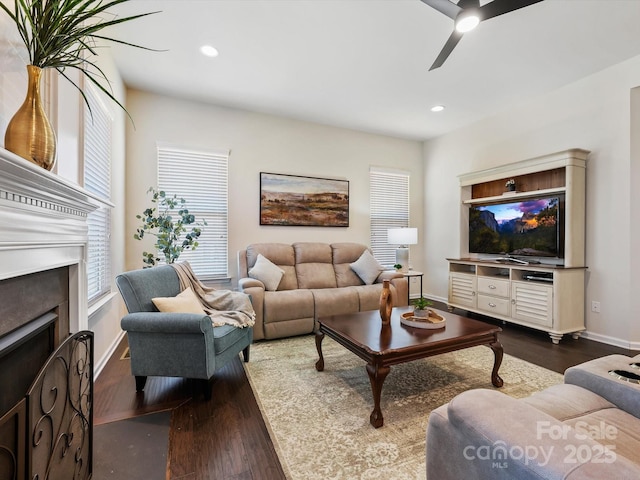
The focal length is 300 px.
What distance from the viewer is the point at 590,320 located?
3.36m

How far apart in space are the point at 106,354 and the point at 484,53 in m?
4.58

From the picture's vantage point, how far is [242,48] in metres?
2.84

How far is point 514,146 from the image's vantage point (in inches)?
162

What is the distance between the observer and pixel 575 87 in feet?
11.4

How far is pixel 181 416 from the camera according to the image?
1.87 meters

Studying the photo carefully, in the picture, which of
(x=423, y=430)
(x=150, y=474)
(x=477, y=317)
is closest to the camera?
(x=150, y=474)

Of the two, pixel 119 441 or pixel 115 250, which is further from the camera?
pixel 115 250

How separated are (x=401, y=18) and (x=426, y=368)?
2.93 m

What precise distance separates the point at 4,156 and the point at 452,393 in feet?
8.41

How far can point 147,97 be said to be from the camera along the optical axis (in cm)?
375

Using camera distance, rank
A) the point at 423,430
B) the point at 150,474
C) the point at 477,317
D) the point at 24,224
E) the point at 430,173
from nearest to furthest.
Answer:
the point at 24,224, the point at 150,474, the point at 423,430, the point at 477,317, the point at 430,173

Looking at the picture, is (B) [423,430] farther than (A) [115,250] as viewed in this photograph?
No

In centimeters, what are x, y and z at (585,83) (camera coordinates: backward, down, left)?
(-338, -178, -302)

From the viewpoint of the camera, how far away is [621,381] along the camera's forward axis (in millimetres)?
1229

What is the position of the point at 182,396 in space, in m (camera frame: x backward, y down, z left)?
(-2.11, 1.11, 0.97)

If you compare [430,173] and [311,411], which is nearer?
[311,411]

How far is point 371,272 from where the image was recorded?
4152 mm

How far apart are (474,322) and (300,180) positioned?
310 centimetres

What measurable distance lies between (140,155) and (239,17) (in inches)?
86.7

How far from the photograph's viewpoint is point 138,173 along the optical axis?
3.75 metres

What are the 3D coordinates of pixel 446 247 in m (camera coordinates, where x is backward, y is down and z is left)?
(-5.13, 0.13, -2.18)

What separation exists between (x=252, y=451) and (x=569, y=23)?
3958 millimetres
